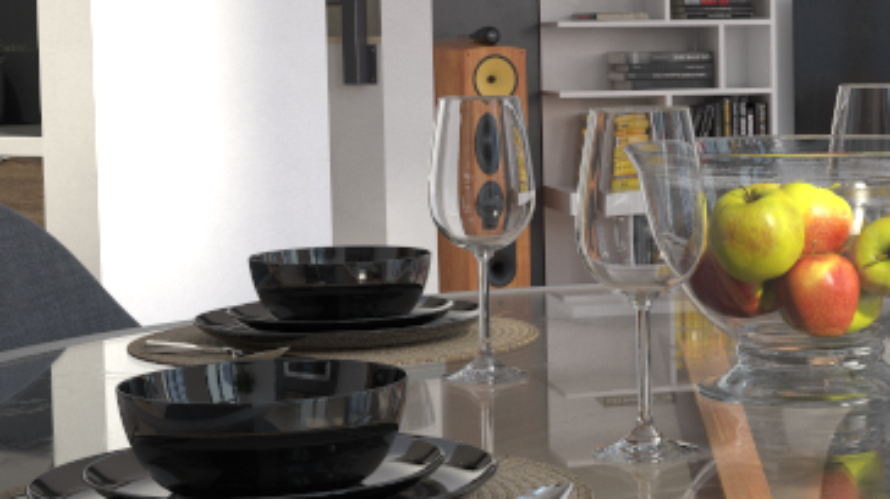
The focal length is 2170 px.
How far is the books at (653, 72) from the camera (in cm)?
802.4
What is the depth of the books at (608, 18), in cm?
792.1
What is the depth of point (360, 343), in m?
1.922
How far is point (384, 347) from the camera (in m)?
1.936
